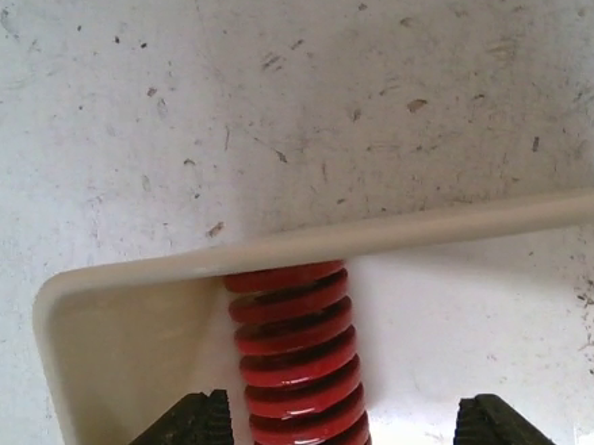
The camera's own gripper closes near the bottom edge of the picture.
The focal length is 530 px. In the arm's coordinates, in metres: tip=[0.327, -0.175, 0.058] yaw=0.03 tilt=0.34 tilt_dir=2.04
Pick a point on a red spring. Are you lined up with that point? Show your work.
Red spring: pixel (299, 376)
Spot straight below the gripper: (376, 337)
Error right in the image ≈ -0.015 m
Error up in the image ≈ -0.001 m
Image right, in the arm's axes = (cos(yaw), sin(yaw)) = (cos(0.03), sin(0.03)) = (1.000, 0.030)
Image up, in the arm's axes = (-sin(yaw), cos(yaw)) = (-0.030, 1.000)
Move = error right × image right + error up × image up = -0.015 × (1.000, 0.030) + (-0.001) × (-0.030, 1.000) = (-0.015, -0.001) m
Goal = tip + move = (0.327, -0.175) + (-0.015, -0.001) = (0.312, -0.176) m
Distance to move = √((-0.015)² + (-0.001)²) = 0.015 m
Lined up (within 0.02 m)? 0.015 < 0.02, so yes
